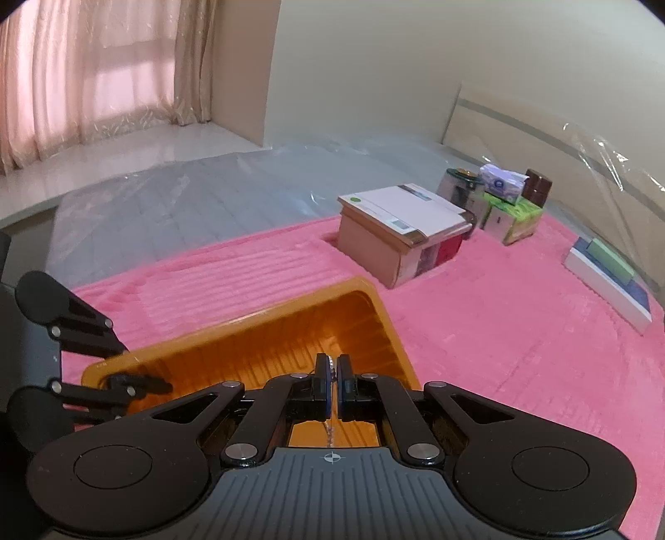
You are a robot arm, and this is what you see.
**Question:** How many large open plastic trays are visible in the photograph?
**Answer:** One

**Question:** Can you see whether point (245, 88) or point (437, 315) is farther from the camera?
**Answer:** point (245, 88)

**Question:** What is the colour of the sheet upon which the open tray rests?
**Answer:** Pink

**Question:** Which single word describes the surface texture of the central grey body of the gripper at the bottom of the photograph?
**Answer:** Ridged

**Question:** Hey, which is nearer the camera, point (414, 354) or the tray @ (233, 327)?
**Answer:** the tray @ (233, 327)

**Question:** Check the photo: how much farther is point (476, 67) than point (363, 300)? Use meters.
**Answer:** 1.091m

**Question:** What's the distance to point (290, 396) from the camera position? Use meters.
**Answer:** 0.088m

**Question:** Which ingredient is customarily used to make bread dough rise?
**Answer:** Yeast

